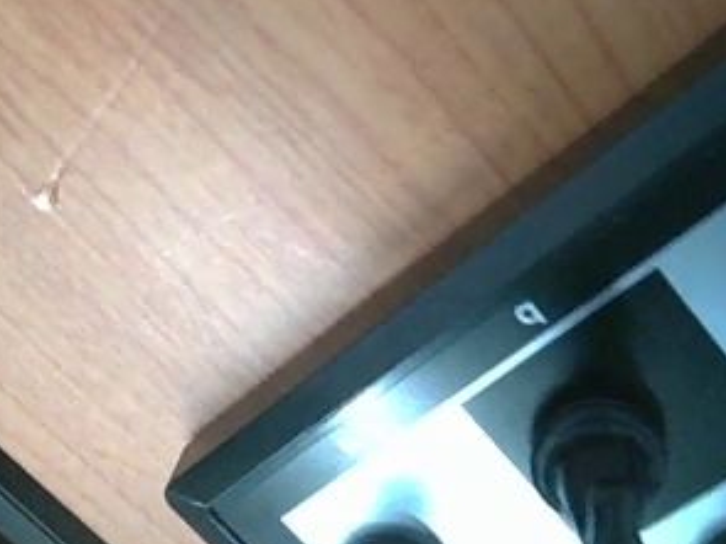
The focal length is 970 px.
Check whether the distance from the camera to the surface at 439,146 exceeds 20 centimetres.
no

How far into the scene is the surface at 230,385, counting from the camera? No need to be exact.
Depth: 15 centimetres.

Estimate how far from the lens the surface at 299,18 is. No need to be exact.
Roughly 13 centimetres from the viewpoint.

